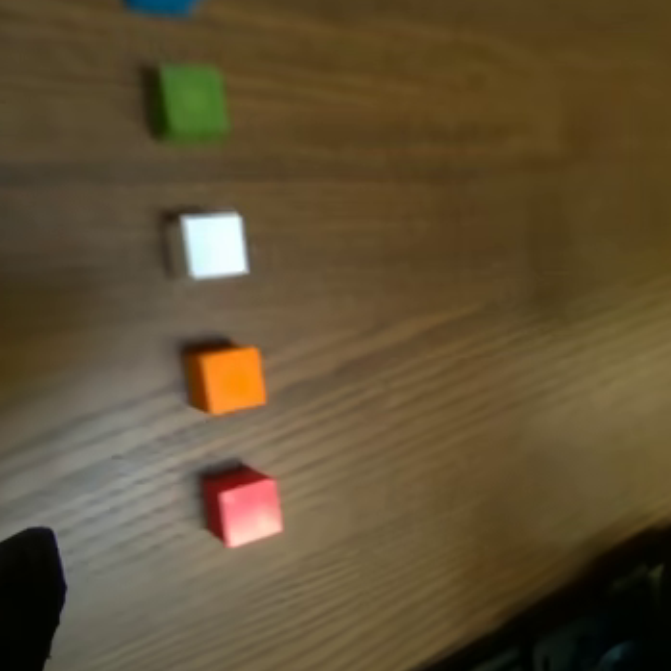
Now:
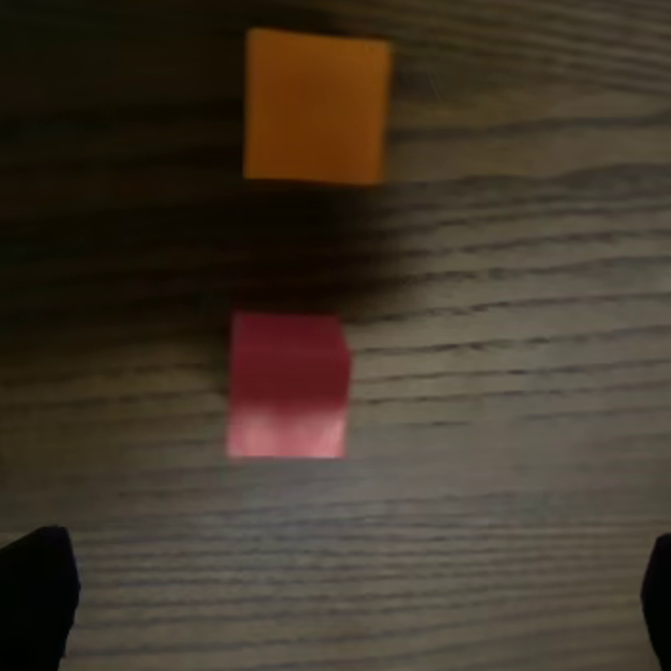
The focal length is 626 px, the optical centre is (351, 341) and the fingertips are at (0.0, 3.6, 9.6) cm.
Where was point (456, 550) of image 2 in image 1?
[344, 575]
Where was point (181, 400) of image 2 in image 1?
[184, 538]
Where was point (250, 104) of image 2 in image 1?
[211, 387]
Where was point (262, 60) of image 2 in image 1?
[211, 369]
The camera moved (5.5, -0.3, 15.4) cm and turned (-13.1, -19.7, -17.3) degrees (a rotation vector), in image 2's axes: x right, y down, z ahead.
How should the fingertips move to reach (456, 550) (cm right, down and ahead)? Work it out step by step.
In image 1: (344, 575)
Lens distortion: small
Without the rotation = (344, 575) rotated by (13.1, 19.7, 17.3) degrees = (510, 449)
Parallax in y = 449 - 550 = -101 px
Pixels from centre = 449 - 341 = 108 px
Depth = (focal length × move down - pixels from centre × move ahead) / parallax = (626 × (-0.3) - 108 × 15.4) / (-101) = (-187.8 - 1663.2) / (-101) = -1851 / (-101) = 18.3 cm
Right of the camera = (x - centre x) × depth / focal length = (456 - 351) × 18.3 / 626 = 3.1 cm
Down from the camera = (y - centre y) × depth / focal length = (550 - 341) × 18.3 / 626 = 6.1 cm
From the fingertips = (right, down, depth) - fingertips = (3.1, 6.1, 18.3) - (0.0, 3.6, 9.6) = (3.1, 2.5, 8.7) cm
Between the fingers? no
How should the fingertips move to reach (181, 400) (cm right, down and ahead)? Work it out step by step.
In image 1: (184, 538)
Lens distortion: small
Without the rotation = (184, 538) rotated by (13.1, 19.7, 17.3) degrees = (377, 363)
Parallax in x = 377 - 181 = 196 px
Pixels from centre = 377 - 351 = 26 px
Depth = (focal length × move right - pixels from centre × move ahead) / parallax = (626 × 5.5 - 26 × 15.4) / 196 = (3443 - 400.4) / 196 = 3042.6 / 196 = 15.5 cm
Right of the camera = (x - centre x) × depth / focal length = (181 - 351) × 15.5 / 626 = -4.2 cm
Down from the camera = (y - centre y) × depth / focal length = (400 - 341) × 15.5 / 626 = 1.5 cm
From the fingertips = (right, down, depth) - fingertips = (-4.2, 1.5, 15.5) - (0.0, 3.6, 9.6) = (-4.2, -2.1, 5.9) cm
Between the fingers? no
